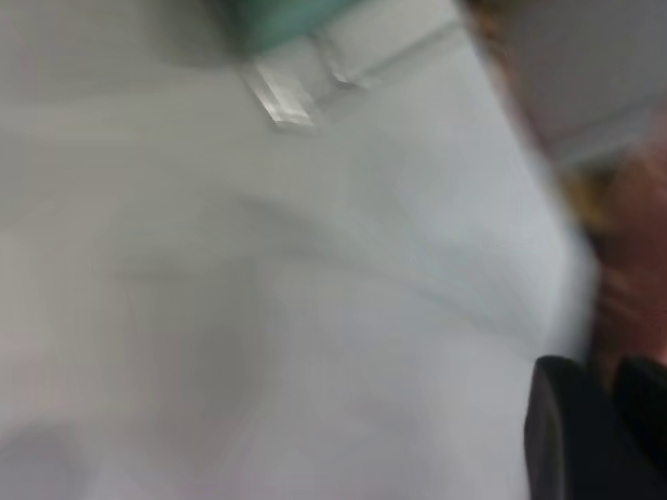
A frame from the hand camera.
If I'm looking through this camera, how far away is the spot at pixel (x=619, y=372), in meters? 0.117 m
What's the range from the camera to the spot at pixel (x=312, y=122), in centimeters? 37.1 cm
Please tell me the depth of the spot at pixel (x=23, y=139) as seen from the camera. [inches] 9.0 in
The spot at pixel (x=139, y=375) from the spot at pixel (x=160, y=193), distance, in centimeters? 7.4 cm
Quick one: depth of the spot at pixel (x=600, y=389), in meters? 0.109 m
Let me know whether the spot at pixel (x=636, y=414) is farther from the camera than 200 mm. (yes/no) no
